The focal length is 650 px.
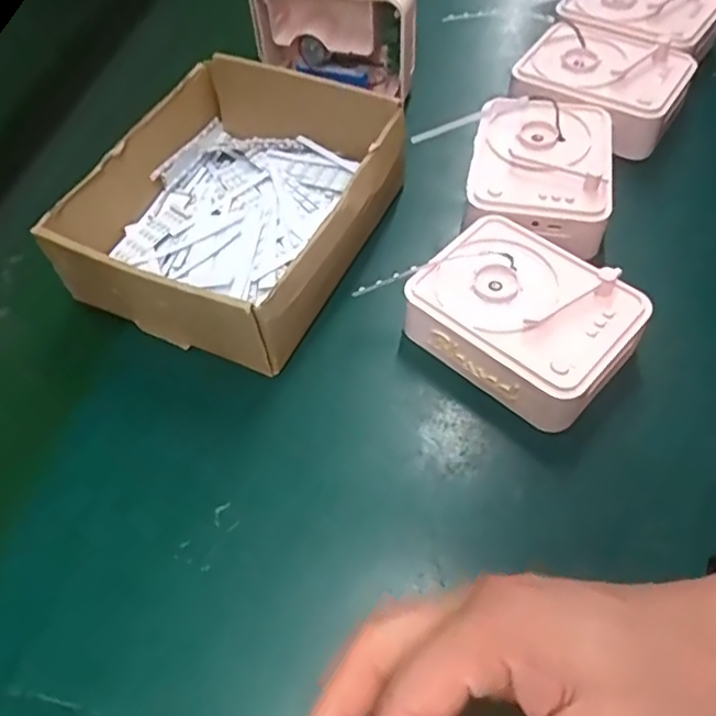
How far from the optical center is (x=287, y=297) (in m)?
0.386

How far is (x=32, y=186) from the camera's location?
596mm

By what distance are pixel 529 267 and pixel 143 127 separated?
292mm

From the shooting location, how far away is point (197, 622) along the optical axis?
0.335 meters

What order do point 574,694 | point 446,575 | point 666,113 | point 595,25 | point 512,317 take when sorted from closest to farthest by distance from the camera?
point 574,694
point 446,575
point 512,317
point 666,113
point 595,25

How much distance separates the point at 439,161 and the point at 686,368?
0.237 meters

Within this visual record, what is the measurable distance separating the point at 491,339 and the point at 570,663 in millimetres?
208

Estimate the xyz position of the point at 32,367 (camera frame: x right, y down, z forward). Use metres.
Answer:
(-0.222, 0.006, 0.441)

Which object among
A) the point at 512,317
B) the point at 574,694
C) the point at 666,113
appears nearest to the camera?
the point at 574,694

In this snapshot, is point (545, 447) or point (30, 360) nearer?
point (545, 447)

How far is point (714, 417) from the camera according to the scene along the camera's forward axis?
383mm

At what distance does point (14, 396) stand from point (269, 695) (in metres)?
0.258

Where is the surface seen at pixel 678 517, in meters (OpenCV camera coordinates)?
(0.175, 0.087, 0.353)

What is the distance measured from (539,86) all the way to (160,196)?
310mm

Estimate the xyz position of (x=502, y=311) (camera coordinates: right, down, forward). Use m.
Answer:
(0.086, -0.028, 0.386)

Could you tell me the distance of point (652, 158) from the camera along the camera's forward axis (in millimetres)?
515

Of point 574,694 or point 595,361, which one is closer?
point 574,694

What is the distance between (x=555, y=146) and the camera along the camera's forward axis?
47.1 centimetres

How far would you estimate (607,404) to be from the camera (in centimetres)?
39.6

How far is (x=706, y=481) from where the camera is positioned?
1.188ft

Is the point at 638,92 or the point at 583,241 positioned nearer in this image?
the point at 583,241

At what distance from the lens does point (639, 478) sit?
0.368m

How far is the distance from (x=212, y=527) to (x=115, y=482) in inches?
2.68
